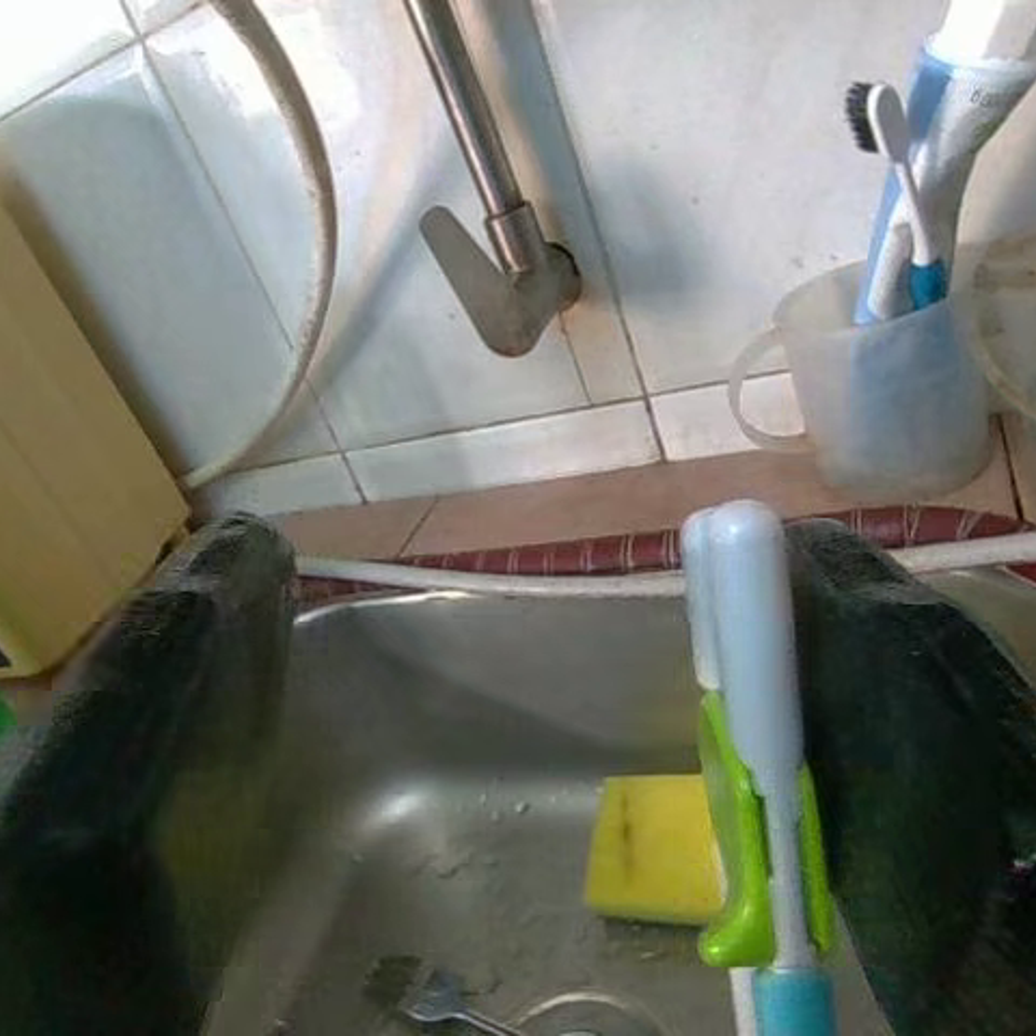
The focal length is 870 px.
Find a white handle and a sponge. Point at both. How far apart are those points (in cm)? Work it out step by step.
White handle: pixel (784, 443), depth ≈ 40.5 cm
Sponge: pixel (655, 857), depth ≈ 40.5 cm
Gap across the image ≈ 20.2 cm
Depth gap = 40.5 - 40.5 = 0.0 cm
Total distance = sqrt(gap across the image^2 + depth gap^2) = sqrt(20.2^2 + 0.0^2) = 20.2 cm
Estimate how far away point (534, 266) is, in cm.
37.2
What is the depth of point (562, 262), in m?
0.393
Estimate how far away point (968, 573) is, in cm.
30.8
